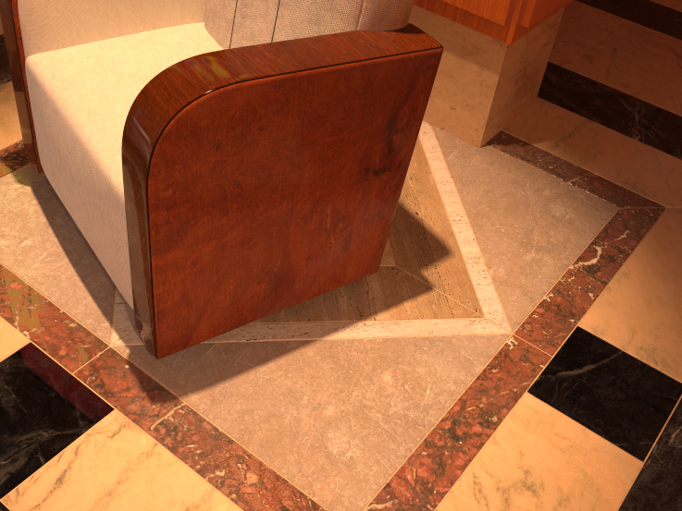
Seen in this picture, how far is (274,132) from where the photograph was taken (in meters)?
1.33

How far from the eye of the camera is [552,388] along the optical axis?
163cm

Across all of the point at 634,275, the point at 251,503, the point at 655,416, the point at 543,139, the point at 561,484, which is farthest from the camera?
the point at 543,139

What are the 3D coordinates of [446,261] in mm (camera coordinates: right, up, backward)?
(241, -13, -1879)

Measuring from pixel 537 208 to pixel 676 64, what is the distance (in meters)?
1.04

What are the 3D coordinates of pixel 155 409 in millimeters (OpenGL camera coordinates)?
(-339, -282, -1489)

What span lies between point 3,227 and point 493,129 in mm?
1283

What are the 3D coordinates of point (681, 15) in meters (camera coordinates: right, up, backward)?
(1.24, 0.88, -3.01)

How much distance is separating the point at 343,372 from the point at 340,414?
100 mm

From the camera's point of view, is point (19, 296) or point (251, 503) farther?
point (19, 296)

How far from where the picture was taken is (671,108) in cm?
250

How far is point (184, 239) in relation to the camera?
1361 millimetres

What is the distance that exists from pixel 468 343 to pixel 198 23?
3.04 feet

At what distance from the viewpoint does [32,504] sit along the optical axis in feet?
4.35

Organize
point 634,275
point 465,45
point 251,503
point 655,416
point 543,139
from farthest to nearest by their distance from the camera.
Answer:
point 543,139, point 465,45, point 634,275, point 655,416, point 251,503

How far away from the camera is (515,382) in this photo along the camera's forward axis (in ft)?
5.36

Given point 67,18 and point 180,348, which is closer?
point 180,348

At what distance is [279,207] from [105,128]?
1.17 feet

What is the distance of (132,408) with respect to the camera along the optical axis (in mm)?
1485

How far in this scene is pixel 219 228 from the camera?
139 cm

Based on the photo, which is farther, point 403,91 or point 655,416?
point 655,416

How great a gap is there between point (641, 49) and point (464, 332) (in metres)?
1.55

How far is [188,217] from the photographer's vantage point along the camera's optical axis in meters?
1.33
